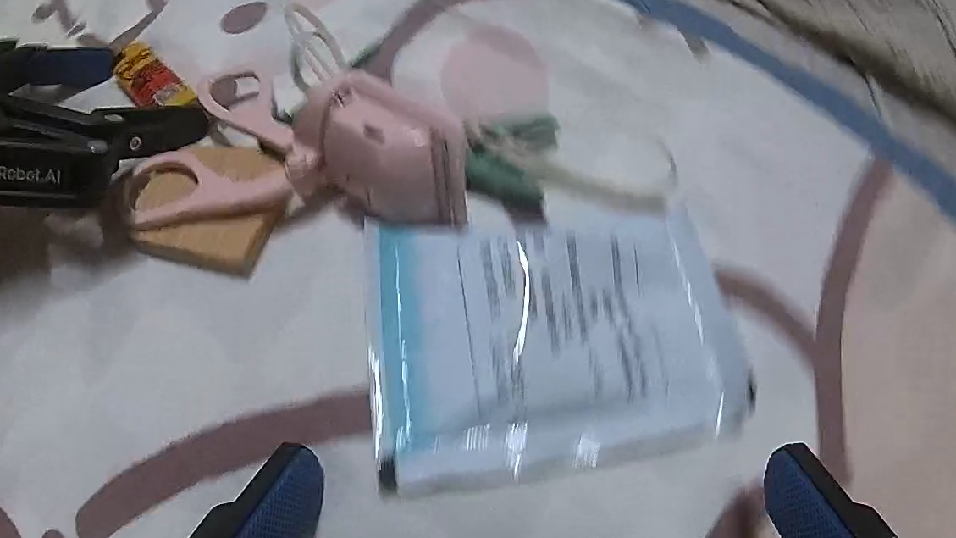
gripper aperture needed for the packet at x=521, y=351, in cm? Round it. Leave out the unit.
6
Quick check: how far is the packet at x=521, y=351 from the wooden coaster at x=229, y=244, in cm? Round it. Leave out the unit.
9
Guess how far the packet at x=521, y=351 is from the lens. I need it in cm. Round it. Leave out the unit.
13
